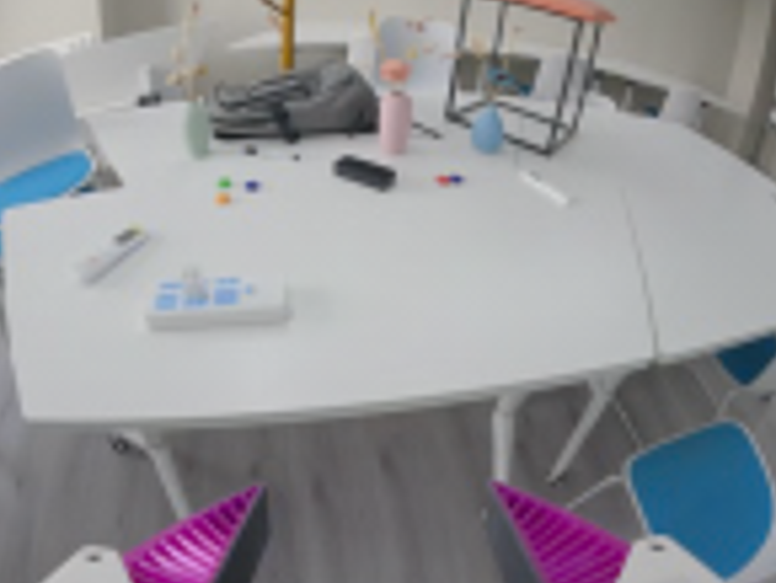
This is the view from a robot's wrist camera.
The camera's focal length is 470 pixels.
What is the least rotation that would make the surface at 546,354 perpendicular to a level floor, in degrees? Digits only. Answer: 90
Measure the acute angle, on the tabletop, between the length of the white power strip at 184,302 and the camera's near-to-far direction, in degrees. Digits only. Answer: 78
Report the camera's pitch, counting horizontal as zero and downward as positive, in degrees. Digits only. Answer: 41
